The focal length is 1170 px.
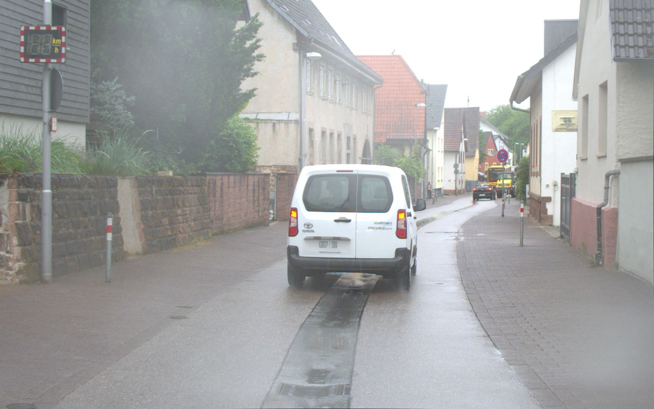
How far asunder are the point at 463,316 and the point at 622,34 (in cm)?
922

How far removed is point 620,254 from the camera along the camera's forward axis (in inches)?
771

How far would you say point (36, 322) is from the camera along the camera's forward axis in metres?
12.0

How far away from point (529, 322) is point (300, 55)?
33478 millimetres

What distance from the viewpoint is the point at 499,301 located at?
1529 cm

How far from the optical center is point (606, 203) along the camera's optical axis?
22324 mm

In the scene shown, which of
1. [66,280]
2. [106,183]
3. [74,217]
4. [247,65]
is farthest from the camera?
[247,65]

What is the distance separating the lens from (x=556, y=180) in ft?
126

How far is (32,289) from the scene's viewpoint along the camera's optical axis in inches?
581

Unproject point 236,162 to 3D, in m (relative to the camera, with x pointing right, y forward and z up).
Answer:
(-2.32, 30.72, 1.00)

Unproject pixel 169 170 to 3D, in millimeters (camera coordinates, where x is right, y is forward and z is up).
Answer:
(-3273, 24616, 622)

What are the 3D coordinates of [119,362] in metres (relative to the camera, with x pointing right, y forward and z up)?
(-1.72, 9.76, -1.34)

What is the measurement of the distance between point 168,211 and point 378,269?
747 centimetres

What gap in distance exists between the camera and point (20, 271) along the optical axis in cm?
1528

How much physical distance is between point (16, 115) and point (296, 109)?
27478 mm

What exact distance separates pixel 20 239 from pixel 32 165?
1640 millimetres

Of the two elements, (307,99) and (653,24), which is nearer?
(653,24)

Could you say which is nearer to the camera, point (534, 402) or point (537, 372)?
point (534, 402)

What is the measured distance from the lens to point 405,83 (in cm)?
7905

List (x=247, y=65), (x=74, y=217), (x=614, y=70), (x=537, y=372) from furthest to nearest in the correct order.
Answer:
1. (x=247, y=65)
2. (x=614, y=70)
3. (x=74, y=217)
4. (x=537, y=372)

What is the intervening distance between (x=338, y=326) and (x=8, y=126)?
6.25 meters

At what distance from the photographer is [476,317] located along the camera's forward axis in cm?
1391

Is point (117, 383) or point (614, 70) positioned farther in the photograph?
point (614, 70)
